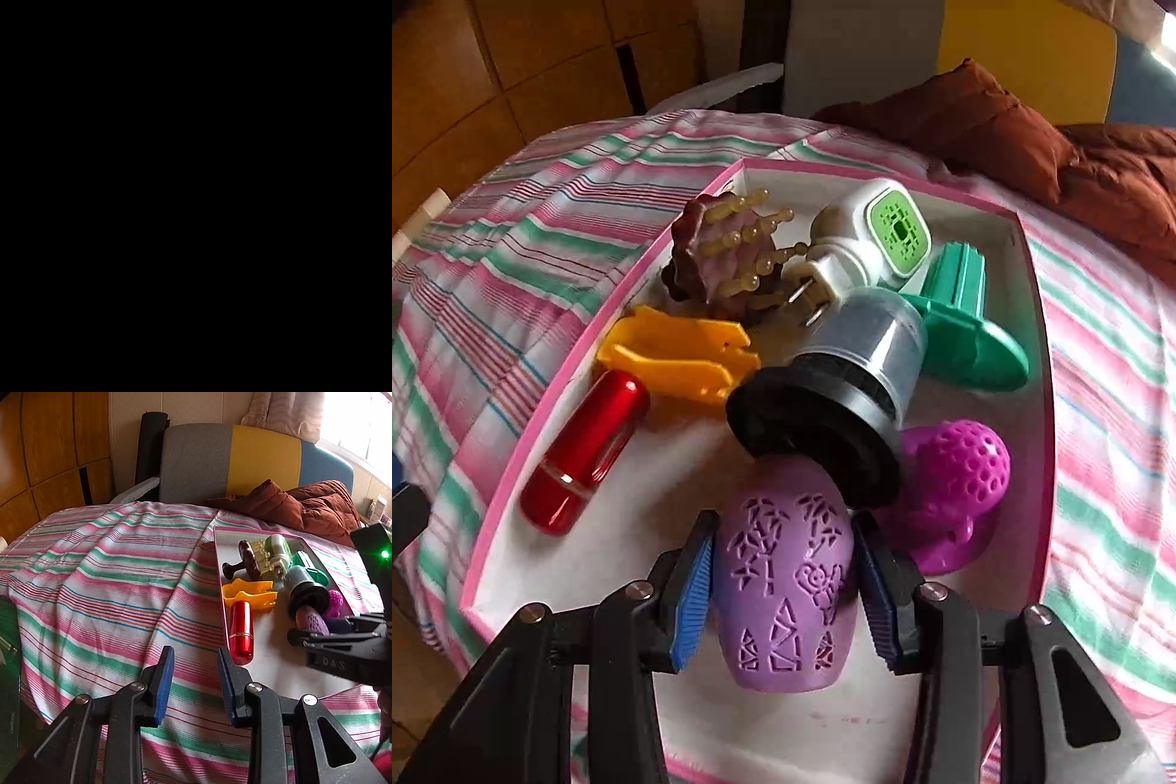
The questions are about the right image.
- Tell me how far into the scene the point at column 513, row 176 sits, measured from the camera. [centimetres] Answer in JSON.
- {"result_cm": 41.1}
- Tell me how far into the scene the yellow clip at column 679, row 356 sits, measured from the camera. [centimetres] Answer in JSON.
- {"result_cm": 14.1}
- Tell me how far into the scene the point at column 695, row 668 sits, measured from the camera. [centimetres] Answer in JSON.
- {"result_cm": 10.0}
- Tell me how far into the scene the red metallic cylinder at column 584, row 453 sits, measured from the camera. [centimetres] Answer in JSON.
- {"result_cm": 12.3}
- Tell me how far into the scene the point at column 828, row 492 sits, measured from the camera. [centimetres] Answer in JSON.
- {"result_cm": 9.9}
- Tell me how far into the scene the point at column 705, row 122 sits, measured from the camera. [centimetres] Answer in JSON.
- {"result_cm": 35.4}
